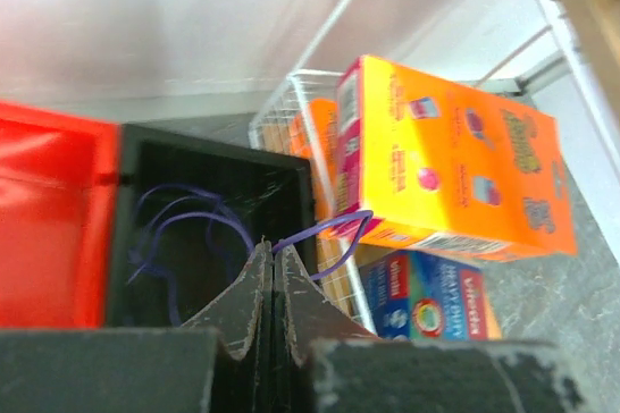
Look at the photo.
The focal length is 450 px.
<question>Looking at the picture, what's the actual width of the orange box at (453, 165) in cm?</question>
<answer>~10.7 cm</answer>
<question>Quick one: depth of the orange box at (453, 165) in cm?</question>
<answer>~25.7 cm</answer>
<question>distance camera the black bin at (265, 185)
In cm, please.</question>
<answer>~30.5 cm</answer>
